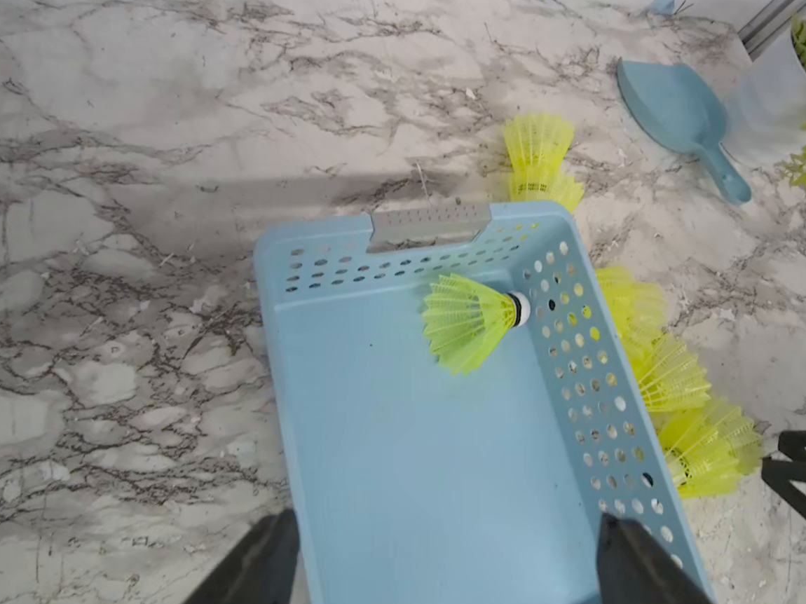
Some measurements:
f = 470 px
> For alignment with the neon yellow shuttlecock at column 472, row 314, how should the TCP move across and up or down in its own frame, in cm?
Go 1.9 cm to the right and 8.2 cm down.
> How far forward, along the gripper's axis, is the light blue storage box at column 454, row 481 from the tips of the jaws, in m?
0.157 m or so.
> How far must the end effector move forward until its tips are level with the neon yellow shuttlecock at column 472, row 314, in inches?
Around 8.2 in to go.
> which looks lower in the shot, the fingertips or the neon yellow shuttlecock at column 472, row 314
In the shot, the fingertips appear lower than the neon yellow shuttlecock at column 472, row 314.
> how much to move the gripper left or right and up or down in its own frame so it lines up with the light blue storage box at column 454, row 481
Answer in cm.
The sideways and vertical offset from the gripper's axis to the light blue storage box at column 454, row 481 is 0.7 cm to the right and 17.1 cm down.
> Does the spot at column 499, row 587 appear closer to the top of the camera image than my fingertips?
No.
